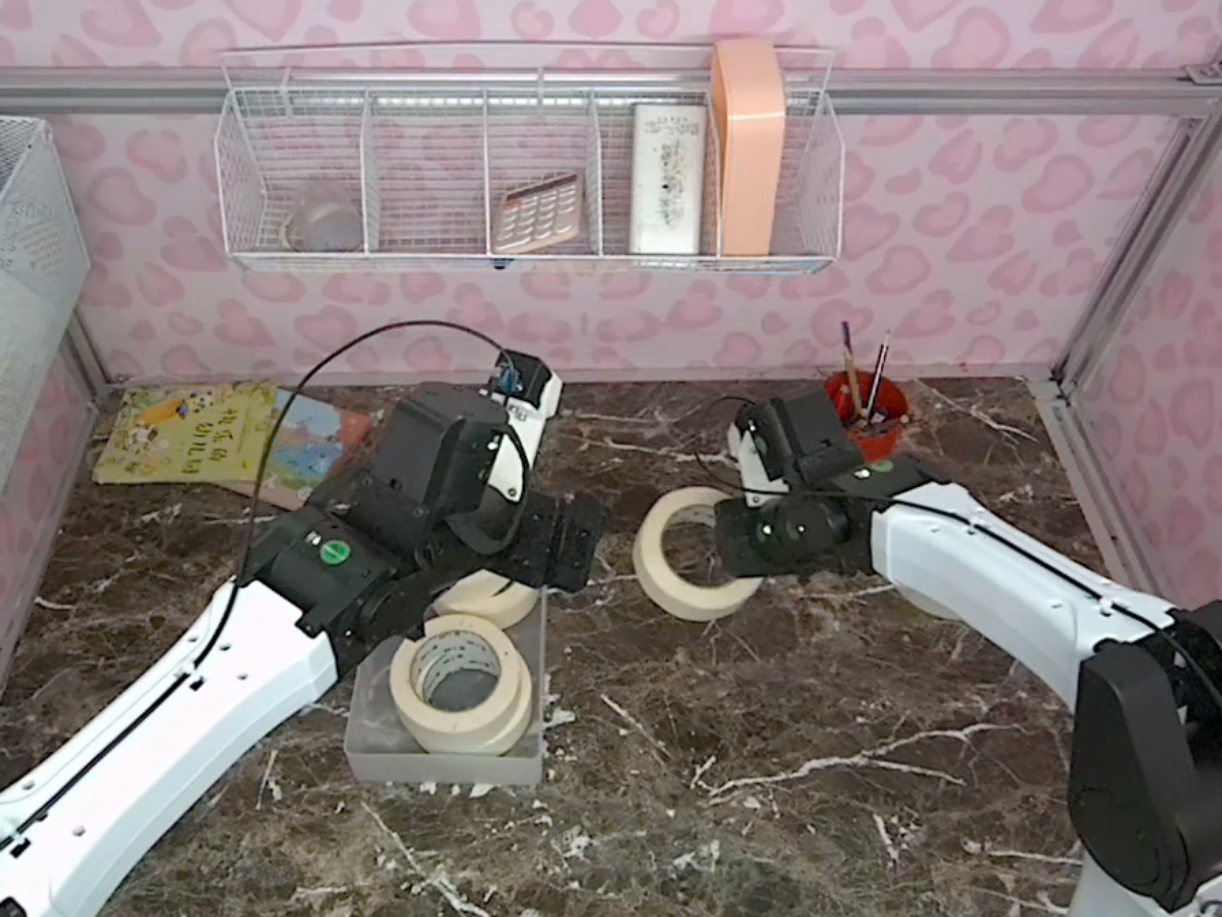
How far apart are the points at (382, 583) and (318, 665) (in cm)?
5.2
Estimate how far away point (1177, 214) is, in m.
1.064
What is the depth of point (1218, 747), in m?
0.516
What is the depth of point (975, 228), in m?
1.122
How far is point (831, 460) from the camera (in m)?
0.743
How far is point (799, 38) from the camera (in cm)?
96.0
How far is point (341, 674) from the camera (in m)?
0.532
